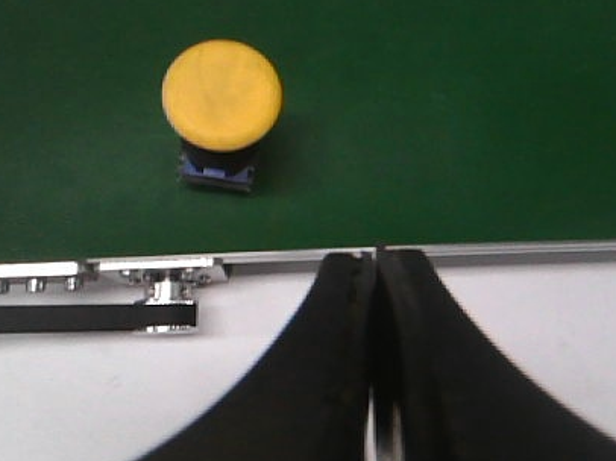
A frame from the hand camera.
> What's the minimum gripper opening that fits around the yellow button at x=222, y=87? A rough figure will do.
4 centimetres
